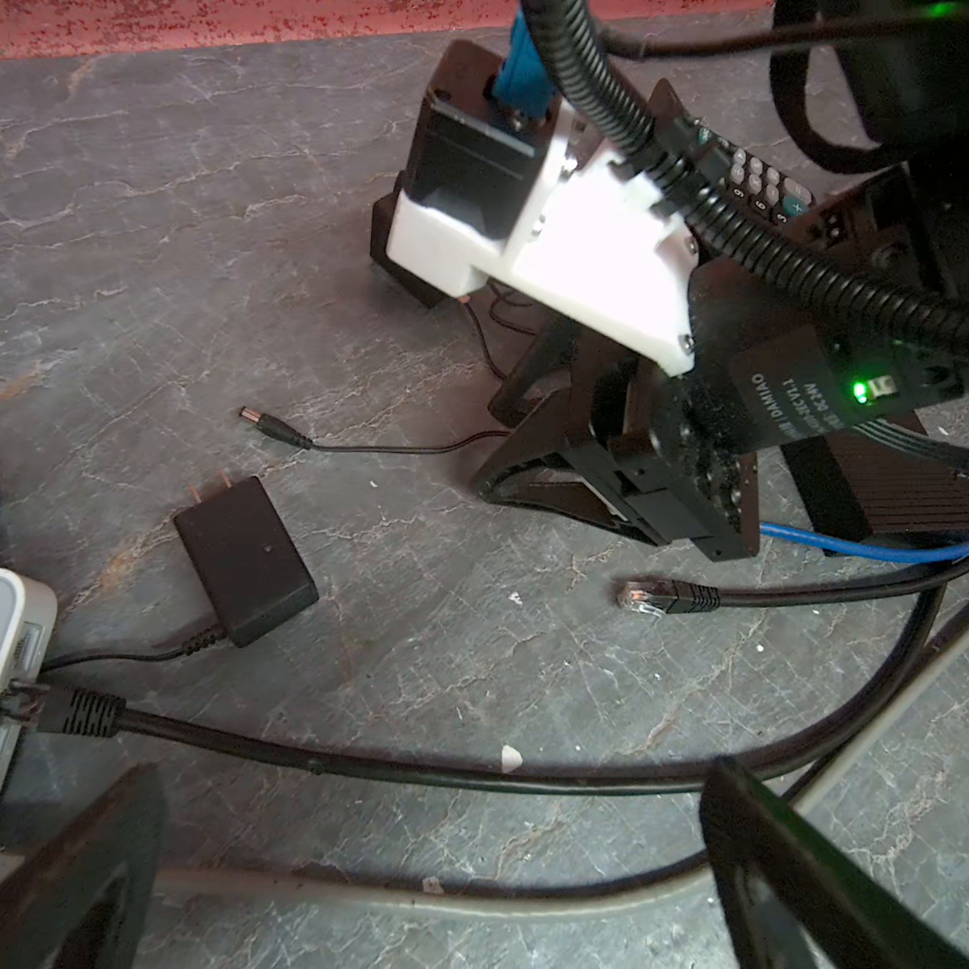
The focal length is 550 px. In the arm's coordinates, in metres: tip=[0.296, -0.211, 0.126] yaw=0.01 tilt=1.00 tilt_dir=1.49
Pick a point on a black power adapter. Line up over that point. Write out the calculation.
Black power adapter: at (257, 583)
Spot straight below the gripper: (379, 811)
Offset right in the image ≈ -0.049 m
Offset up in the image ≈ 0.067 m
Image right, in the arm's axes = (cos(yaw), sin(yaw)) = (cos(0.01), sin(0.01)) = (1.000, 0.010)
Image up, in the arm's axes = (-sin(yaw), cos(yaw)) = (-0.010, 1.000)
Move = offset right * image right + offset up * image up = -0.049 * (1.000, 0.010) + 0.067 * (-0.010, 1.000) = (-0.050, 0.067) m
Goal = tip + move = (0.296, -0.211) + (-0.050, 0.067) = (0.246, -0.144) m
Distance to move = sqrt((-0.050)^2 + 0.067^2) = 0.084 m
Lined up before moving (within 0.02 m)? 0.084 >= 0.02, so no
